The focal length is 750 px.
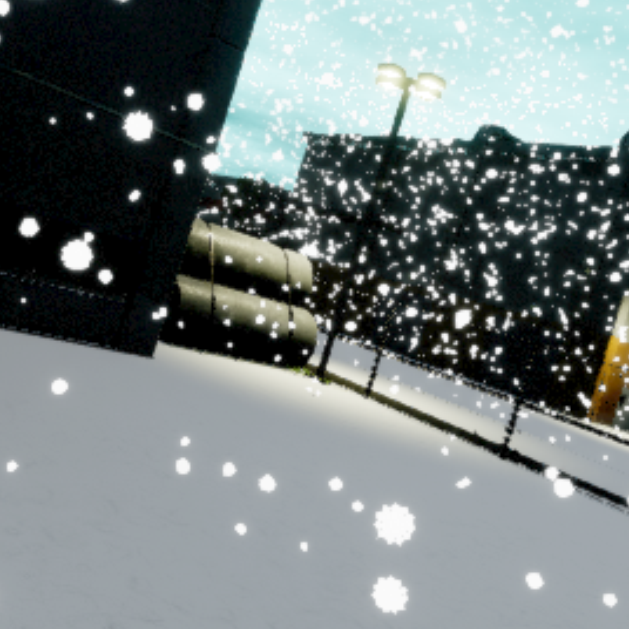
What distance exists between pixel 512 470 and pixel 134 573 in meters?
13.7

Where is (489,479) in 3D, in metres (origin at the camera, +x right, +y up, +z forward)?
(3.51, -3.36, 16.02)

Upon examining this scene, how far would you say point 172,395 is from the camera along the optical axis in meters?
14.0

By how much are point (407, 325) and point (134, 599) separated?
49993 mm

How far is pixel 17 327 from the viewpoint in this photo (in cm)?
1551

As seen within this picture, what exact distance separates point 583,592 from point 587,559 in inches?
78.4

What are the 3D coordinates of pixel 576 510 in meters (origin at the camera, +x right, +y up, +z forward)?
(5.13, -3.87, 15.76)

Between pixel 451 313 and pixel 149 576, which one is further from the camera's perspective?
pixel 451 313

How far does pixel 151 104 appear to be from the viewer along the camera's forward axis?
16.4 m

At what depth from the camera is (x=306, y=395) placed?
1972 cm

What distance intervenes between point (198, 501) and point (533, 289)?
42.4m

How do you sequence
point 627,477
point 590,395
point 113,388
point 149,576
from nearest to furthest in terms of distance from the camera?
point 149,576, point 113,388, point 627,477, point 590,395

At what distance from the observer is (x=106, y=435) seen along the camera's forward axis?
986 cm

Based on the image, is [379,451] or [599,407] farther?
[599,407]

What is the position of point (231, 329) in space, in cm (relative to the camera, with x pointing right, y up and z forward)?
(-253, -42, 2210)

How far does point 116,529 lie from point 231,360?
15137 millimetres

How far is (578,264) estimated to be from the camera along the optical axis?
46372 mm

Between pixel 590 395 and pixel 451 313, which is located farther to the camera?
pixel 451 313

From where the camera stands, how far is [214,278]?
74.6ft

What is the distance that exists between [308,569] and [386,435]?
10013 millimetres

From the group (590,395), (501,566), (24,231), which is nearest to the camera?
(24,231)

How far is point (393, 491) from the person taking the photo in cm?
1210

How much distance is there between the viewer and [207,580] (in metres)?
6.50
